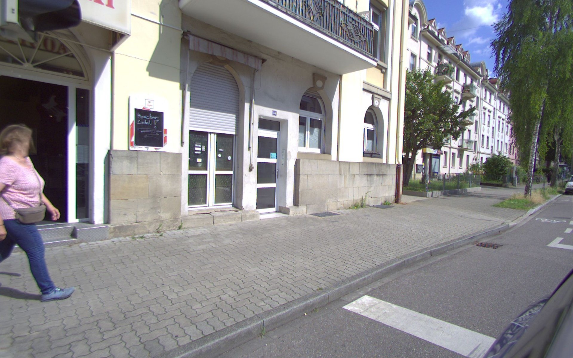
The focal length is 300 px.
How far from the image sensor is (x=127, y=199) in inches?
203

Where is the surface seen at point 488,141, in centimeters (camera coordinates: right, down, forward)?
(3077, -492, 4438)

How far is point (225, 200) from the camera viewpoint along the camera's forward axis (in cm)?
707

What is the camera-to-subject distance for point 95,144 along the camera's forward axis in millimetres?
4941

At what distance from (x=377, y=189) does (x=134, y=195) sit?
8.44 metres

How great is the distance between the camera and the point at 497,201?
13596 millimetres

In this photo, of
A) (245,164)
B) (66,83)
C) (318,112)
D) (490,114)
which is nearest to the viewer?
(66,83)

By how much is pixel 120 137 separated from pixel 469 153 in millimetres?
42770

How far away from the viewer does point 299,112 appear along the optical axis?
8.43 meters

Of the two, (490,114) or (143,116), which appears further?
(490,114)

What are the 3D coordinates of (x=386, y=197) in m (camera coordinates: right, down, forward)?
(4.00, 0.82, 11.45)

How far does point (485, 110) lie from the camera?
141 ft

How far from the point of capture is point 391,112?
38.1 ft

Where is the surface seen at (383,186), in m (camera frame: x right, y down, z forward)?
(3.81, 0.42, 11.24)

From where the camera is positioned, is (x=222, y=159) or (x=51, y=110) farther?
(x=51, y=110)

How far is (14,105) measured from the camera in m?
12.1

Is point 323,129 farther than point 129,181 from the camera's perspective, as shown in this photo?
Yes

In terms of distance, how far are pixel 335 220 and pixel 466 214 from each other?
5550mm

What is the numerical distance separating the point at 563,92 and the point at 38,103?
24.3m

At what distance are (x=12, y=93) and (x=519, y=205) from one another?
2138cm

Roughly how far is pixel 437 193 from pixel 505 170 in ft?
70.0

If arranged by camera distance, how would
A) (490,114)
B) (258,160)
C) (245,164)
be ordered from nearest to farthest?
(245,164)
(258,160)
(490,114)

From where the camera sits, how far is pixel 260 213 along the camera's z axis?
7287 millimetres
